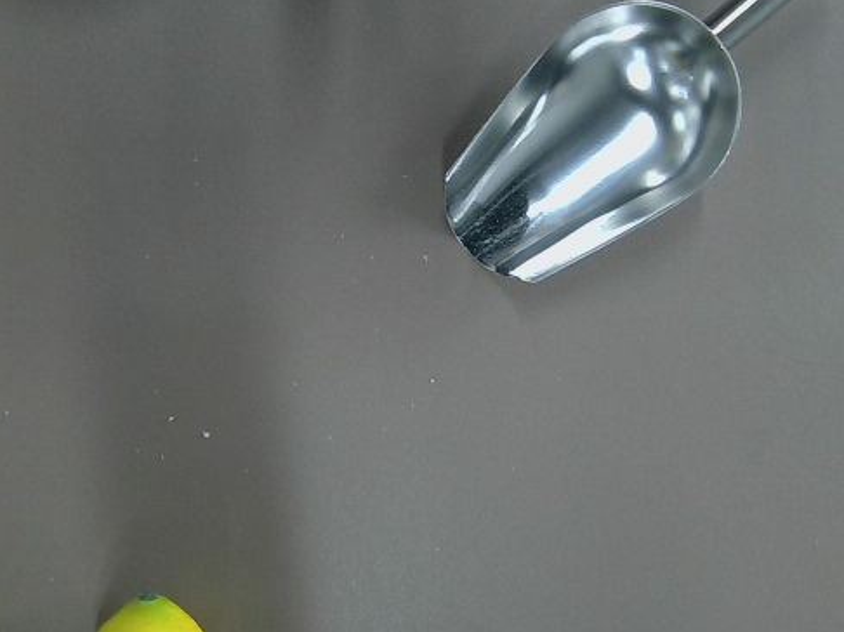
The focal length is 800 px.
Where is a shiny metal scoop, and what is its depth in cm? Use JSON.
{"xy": [601, 136], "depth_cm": 38.6}
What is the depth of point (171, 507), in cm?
40.9
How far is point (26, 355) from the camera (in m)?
0.406
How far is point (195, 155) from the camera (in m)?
0.407
